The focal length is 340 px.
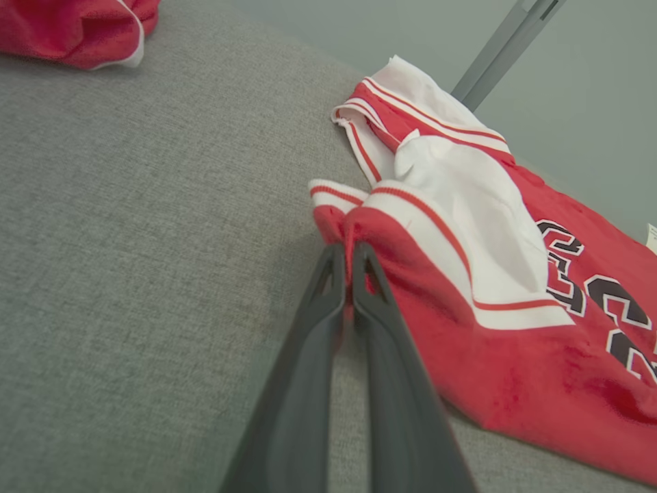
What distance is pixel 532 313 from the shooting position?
0.168 meters

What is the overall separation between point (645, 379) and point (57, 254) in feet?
1.014

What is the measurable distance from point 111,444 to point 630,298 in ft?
1.031

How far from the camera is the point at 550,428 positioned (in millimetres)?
149

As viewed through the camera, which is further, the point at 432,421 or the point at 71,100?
the point at 71,100

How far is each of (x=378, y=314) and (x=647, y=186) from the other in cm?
102.4

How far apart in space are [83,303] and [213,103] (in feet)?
0.430

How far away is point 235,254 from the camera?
144 mm

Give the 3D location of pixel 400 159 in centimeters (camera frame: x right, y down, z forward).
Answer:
(3.9, -4.7, 17.9)

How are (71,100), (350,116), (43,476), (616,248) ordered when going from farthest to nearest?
(616,248) > (350,116) > (71,100) > (43,476)

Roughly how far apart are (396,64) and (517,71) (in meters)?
0.481

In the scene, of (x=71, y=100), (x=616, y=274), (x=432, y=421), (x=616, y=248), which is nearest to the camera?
(x=432, y=421)

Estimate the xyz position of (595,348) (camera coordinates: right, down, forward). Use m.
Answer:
(0.141, 0.054, 0.170)

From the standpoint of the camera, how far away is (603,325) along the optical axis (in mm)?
207

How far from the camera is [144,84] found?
0.180 m

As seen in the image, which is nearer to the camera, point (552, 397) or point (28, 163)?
point (28, 163)

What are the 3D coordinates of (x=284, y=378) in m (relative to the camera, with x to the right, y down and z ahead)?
(-0.008, 0.024, 0.061)

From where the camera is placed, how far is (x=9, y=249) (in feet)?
0.370

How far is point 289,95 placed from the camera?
23.0 centimetres

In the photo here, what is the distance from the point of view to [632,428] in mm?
167

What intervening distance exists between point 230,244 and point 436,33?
1.991 feet

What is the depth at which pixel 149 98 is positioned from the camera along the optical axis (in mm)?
175
